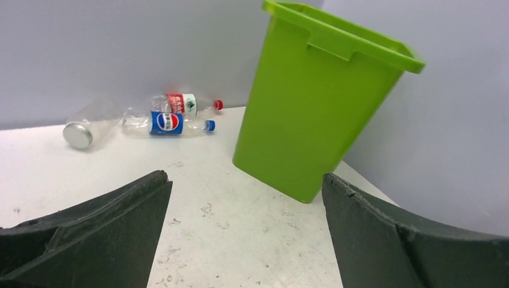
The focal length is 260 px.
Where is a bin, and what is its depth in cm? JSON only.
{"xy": [333, 65], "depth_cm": 44.6}
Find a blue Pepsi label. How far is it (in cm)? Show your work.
Location: (167, 121)
Opposite edges: (153, 122), (183, 123)
Apparent size = √((183 - 153)² + (123 - 122)²) = 30 px
True size ≈ 7.4 cm
Distance from the camera = focal length · true size / apparent size = 260 · 7.4 / 30 = 64.1 cm
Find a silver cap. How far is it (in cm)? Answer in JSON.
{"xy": [78, 137], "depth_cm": 52.7}
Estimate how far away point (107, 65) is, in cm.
58.5
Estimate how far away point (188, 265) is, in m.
0.426
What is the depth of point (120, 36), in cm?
56.5
